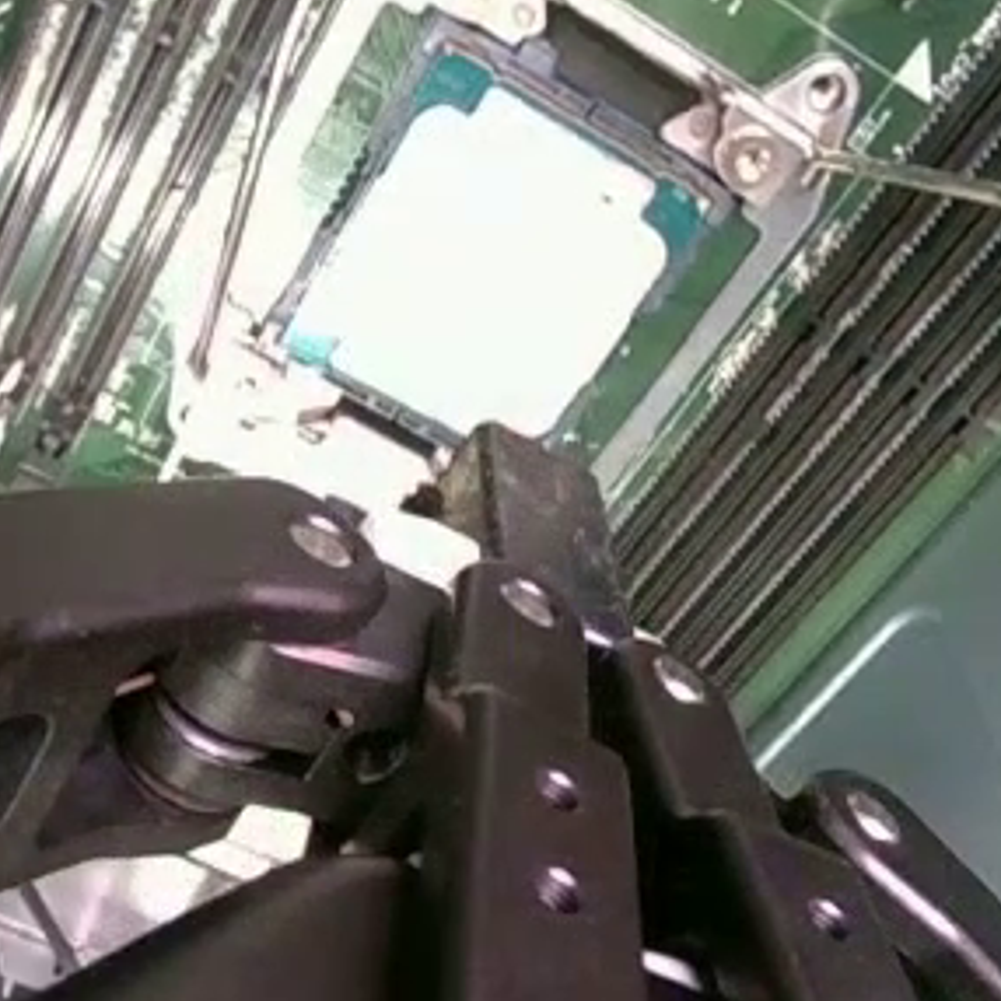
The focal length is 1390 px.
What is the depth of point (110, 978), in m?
0.07
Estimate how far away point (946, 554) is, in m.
0.24
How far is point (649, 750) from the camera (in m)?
0.12
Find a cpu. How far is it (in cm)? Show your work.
Pixel: (498, 250)
Opposite edges: (403, 404), (577, 133)
Size in pixels = √((577 - 403)² + (404 - 133)²) = 322 px
Physical size ≈ 4.9 cm
Distance = focal length × physical size / size in pixels = 1390 × 4.9 / 322 = 21.2 cm
